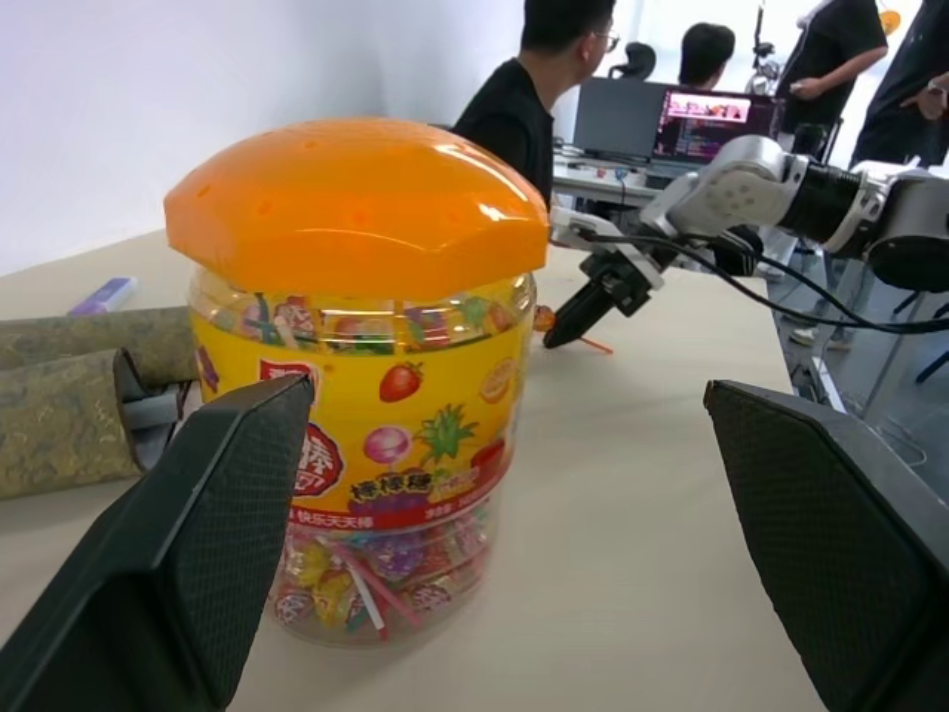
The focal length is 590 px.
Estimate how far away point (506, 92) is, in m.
1.110
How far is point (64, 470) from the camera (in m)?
0.312
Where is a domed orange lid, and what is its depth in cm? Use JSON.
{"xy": [380, 208], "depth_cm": 16.2}
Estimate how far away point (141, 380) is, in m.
0.405
